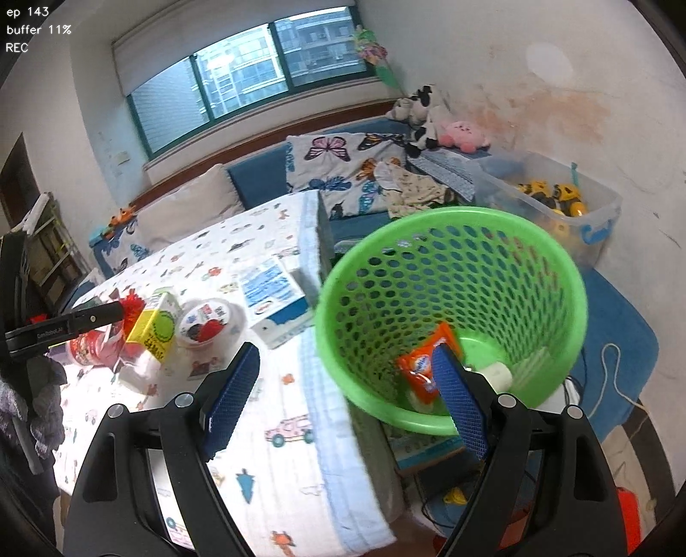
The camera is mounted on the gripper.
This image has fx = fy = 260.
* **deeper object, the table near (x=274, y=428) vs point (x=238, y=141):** point (x=238, y=141)
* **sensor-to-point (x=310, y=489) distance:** 0.151 m
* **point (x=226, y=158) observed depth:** 1.403 m
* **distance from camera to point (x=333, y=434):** 0.182 m
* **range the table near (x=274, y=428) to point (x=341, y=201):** 1.045 m
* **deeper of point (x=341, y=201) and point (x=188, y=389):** point (x=341, y=201)
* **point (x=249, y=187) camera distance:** 1.259 m
